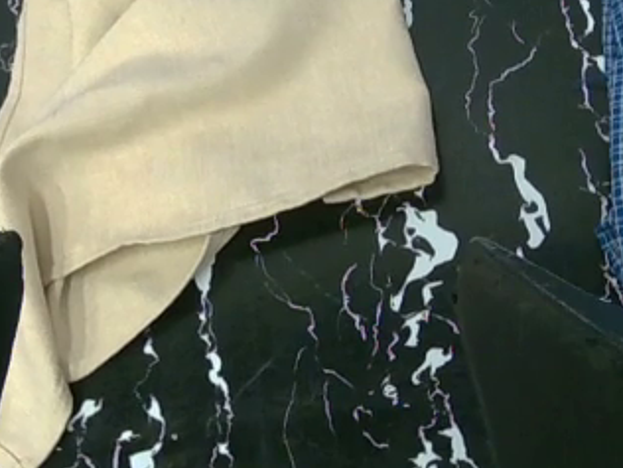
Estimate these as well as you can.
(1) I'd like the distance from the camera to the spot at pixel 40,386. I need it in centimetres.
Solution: 42.5 cm
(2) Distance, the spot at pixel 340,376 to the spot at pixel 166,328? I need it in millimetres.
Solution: 104 mm
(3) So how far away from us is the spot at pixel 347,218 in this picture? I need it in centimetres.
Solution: 42.7 cm
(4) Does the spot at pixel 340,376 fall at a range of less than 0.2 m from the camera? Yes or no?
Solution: No
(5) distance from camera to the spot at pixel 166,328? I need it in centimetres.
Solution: 43.1 cm
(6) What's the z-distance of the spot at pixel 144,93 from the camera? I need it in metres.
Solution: 0.447 m
